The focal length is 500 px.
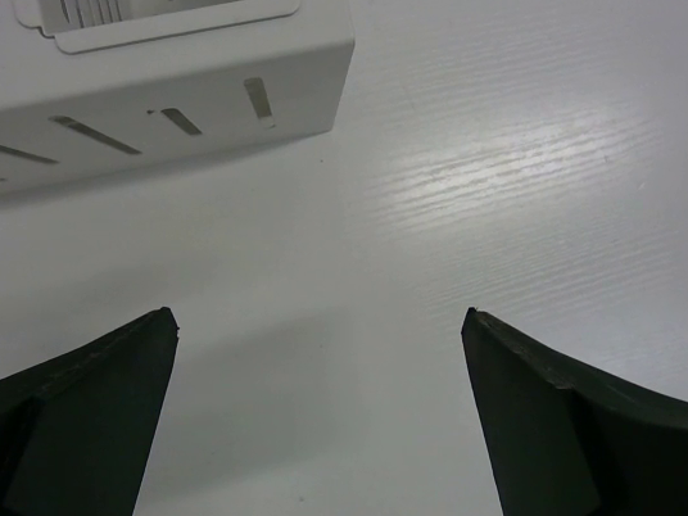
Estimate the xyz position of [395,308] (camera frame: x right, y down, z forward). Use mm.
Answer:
(28, 28, 277)

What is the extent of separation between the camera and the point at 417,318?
10.96 inches

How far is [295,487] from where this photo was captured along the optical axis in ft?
0.909

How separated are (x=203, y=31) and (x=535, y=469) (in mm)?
137

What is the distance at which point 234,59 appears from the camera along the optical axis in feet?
0.466

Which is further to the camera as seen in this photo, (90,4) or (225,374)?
(225,374)

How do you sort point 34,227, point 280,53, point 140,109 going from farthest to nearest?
point 34,227 → point 140,109 → point 280,53

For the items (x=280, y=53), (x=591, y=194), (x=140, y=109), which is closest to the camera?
(x=280, y=53)

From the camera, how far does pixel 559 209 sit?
282 mm

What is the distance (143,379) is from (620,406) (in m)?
0.106

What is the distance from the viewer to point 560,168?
0.922ft

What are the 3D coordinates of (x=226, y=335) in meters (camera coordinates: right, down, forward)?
(-0.064, 0.042, 0.272)

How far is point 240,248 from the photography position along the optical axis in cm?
27.1

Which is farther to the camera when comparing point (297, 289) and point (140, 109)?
point (297, 289)

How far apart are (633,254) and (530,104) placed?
0.340ft

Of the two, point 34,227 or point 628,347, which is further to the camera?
point 628,347

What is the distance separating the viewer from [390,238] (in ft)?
0.905

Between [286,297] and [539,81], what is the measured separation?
0.184m

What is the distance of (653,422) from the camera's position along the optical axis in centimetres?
6.5

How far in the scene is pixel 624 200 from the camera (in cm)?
28.4

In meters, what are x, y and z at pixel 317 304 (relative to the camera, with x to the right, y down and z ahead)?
(-0.014, 0.026, 0.275)

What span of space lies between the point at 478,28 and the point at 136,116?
19.4cm

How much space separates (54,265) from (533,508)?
10.12 inches
